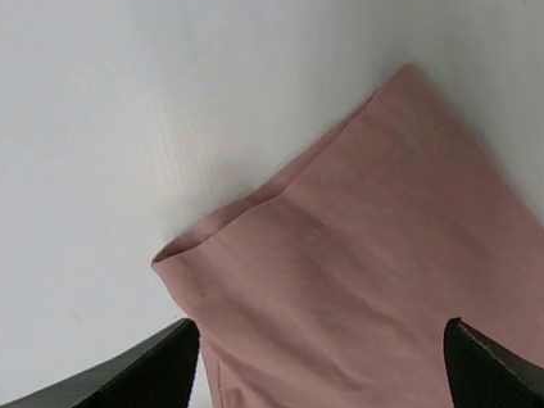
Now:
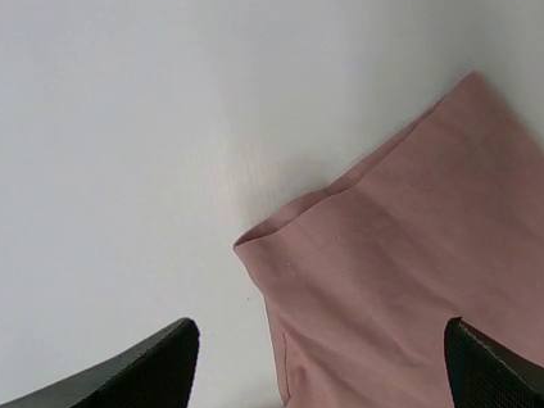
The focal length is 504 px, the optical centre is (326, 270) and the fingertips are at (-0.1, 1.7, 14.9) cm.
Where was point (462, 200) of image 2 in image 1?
[401, 208]
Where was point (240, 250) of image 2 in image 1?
[159, 268]
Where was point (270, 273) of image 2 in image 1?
[194, 293]
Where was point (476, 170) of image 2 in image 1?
[415, 174]
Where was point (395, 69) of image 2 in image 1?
[322, 61]
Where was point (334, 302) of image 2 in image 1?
[266, 322]
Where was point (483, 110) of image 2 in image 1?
[420, 108]
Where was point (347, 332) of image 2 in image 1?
[282, 354]
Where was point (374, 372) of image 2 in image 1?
[313, 395]
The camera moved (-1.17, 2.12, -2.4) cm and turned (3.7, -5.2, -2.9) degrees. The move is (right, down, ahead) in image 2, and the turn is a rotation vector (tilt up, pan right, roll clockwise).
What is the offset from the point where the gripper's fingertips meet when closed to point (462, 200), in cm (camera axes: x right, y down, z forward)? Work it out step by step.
Same point in image 1: (401, 208)
Lens distortion: small
With the camera's turn undone = (401, 208) rotated by (-3.7, 5.2, 2.9) degrees = (450, 245)
Shift in y = 245 - 200 = 45 px
Pixels from centre = 245 - 270 = -25 px
Depth = (focal length · move down - pixels from centre · move ahead) / shift = (504 · 2.12 - (-25) · (-2.4)) / 45 = (1068.48 - 60) / 45 = 1008.48 / 45 = 22.4 cm
Right of the camera = (x - centre x) · depth / focal length = (462 - 326) · 22.4 / 504 = 6.0 cm
Down from the camera = (y - centre y) · depth / focal length = (200 - 270) · 22.4 / 504 = -3.1 cm
Offset = (right, down, depth) - fingertips = (6.0, -3.1, 22.4) - (-0.1, 1.7, 14.9) = (6.1, -4.8, 7.5) cm
Between the fingers? no
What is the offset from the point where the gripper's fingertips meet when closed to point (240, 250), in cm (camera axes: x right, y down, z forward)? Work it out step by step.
Same point in image 1: (159, 268)
Lens distortion: small
With the camera's turn undone = (159, 268) rotated by (-3.7, 5.2, 2.9) degrees = (208, 293)
Shift in y = 293 - 250 = 43 px
Pixels from centre = 293 - 270 = 23 px
Depth = (focal length · move down - pixels from centre · move ahead) / shift = (504 · 2.12 - 23 · (-2.4)) / 43 = (1068.48 - (-55.2)) / 43 = 1123.68 / 43 = 26.1 cm
Right of the camera = (x - centre x) · depth / focal length = (240 - 326) · 26.1 / 504 = -4.5 cm
Down from the camera = (y - centre y) · depth / focal length = (250 - 270) · 26.1 / 504 = -1.0 cm
Offset = (right, down, depth) - fingertips = (-4.5, -1.0, 26.1) - (-0.1, 1.7, 14.9) = (-4.4, -2.7, 11.2) cm
Between the fingers? no
